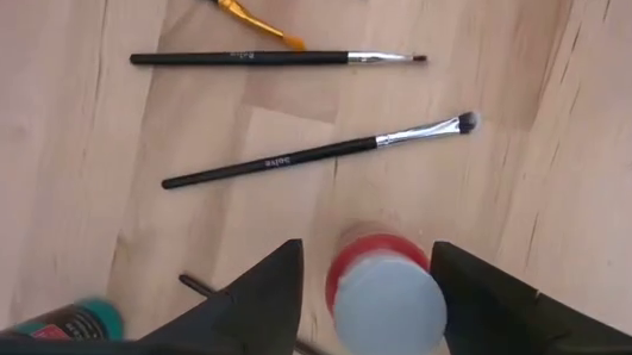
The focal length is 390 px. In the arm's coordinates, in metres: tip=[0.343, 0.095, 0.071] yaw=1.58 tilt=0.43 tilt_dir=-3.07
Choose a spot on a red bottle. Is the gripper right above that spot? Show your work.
Red bottle: pixel (385, 297)
Spot straight below the gripper: (374, 281)
Gap right in the picture: about 0.001 m
Gap up in the picture: about -0.001 m
Picture right, in the arm's axes = (cos(yaw), sin(yaw)) = (cos(1.58), sin(1.58)) = (-0.009, 1.000)
Picture up, in the arm's axes = (-sin(yaw), cos(yaw)) = (-1.000, -0.009)
Move = gap right * picture right + gap up * picture up = 0.001 * (-0.009, 1.000) + (-0.001) * (-1.000, -0.009) = (0.001, 0.001) m
New position = tip + move = (0.343, 0.095) + (0.001, 0.001) = (0.344, 0.096) m
Length of the move = sqrt(0.001^2 + 0.001^2) = 0.001 m
Lined up (within 0.02 m)? 0.001 < 0.02, so yes
